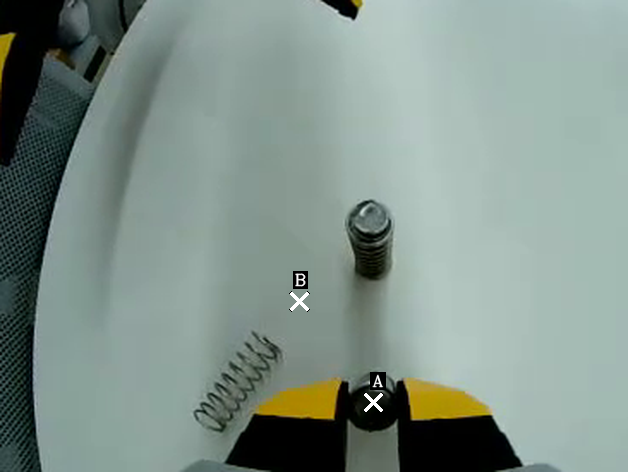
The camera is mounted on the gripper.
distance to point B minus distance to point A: 6.2 centimeters.
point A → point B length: 7.0 centimeters.
